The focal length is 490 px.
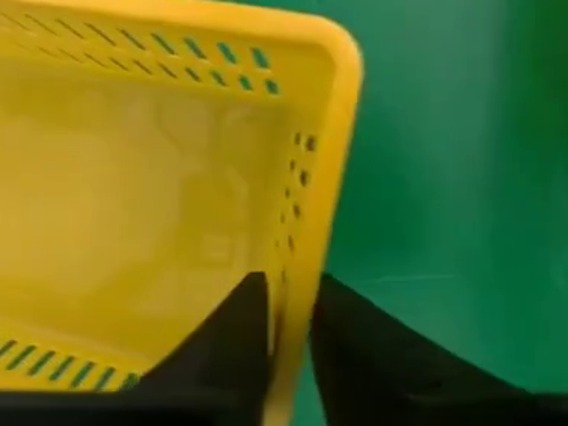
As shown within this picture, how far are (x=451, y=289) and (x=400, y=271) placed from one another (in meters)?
0.014

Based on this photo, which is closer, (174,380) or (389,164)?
(174,380)

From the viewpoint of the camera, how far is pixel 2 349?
5.47 inches

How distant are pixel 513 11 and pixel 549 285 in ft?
0.229

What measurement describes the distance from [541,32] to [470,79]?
0.063 ft

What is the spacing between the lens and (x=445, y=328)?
137 millimetres

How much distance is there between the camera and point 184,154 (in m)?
0.136

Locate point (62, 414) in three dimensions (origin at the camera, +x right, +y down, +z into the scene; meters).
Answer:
(-0.016, 0.014, 0.033)

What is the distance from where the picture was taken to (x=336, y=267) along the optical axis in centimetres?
13.9

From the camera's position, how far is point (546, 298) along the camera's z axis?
13.3cm

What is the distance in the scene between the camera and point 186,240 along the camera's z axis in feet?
0.460

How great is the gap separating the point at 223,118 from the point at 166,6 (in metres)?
0.062

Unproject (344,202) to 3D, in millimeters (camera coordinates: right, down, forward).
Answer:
(16, -3, 136)

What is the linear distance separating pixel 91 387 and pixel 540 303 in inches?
4.88

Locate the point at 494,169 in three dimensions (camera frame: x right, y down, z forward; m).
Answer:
(0.054, -0.011, 0.130)

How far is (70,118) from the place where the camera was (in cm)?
13.6

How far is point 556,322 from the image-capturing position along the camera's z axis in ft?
0.437

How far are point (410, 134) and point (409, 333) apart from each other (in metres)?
0.069

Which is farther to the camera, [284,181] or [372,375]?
[284,181]

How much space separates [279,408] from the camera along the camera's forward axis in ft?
0.267
